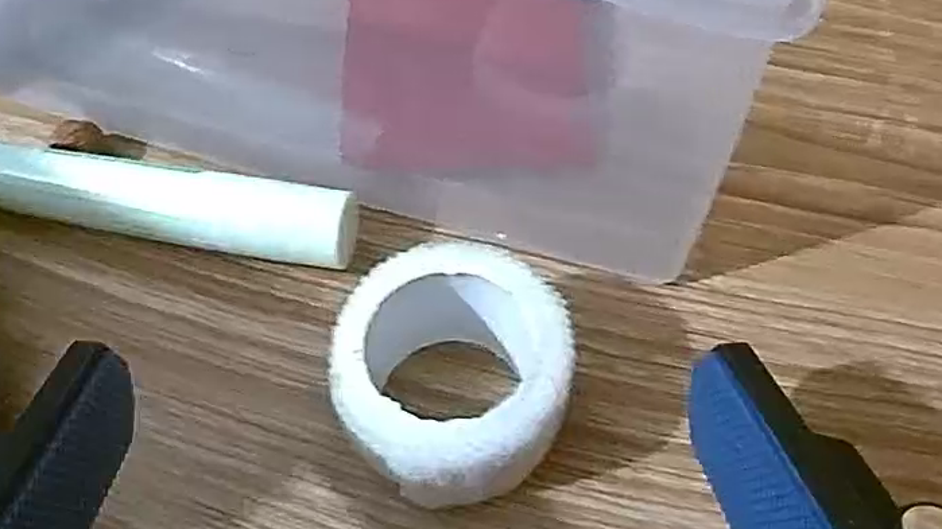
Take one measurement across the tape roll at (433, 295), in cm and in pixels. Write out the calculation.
True size ≈ 3.9 cm
Edge pixels: (365, 456), (542, 278)
Size in pixels = √((542 − 365)² + (456 − 278)²) = 251 px
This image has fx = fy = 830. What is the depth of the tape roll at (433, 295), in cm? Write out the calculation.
Distance from the camera = focal length × true size ÷ size in pixels = 830 × 3.9 ÷ 251 = 12.9 cm
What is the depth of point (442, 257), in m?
0.13
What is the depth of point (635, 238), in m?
0.15
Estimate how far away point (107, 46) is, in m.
0.16
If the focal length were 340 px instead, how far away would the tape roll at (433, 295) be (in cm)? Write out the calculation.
Distance from the camera = focal length × true size ÷ size in pixels = 340 × 3.9 ÷ 251 = 5.3 cm
